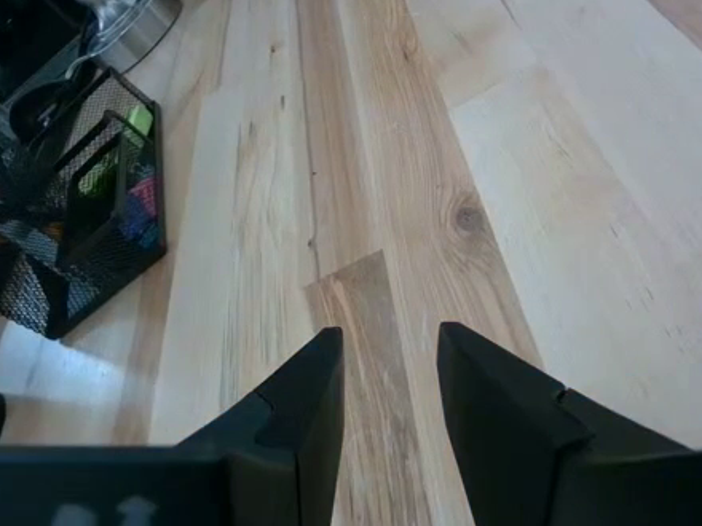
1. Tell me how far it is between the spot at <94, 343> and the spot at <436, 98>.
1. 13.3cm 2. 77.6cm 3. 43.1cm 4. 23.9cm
4.
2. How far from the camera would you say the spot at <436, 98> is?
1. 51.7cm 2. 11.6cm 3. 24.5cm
3.
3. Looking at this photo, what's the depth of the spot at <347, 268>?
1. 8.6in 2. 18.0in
1.
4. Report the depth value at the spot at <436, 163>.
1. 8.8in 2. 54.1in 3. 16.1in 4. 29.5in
1.
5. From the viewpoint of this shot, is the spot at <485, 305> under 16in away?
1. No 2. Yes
2.
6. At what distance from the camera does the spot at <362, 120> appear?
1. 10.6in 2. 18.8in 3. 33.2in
1.
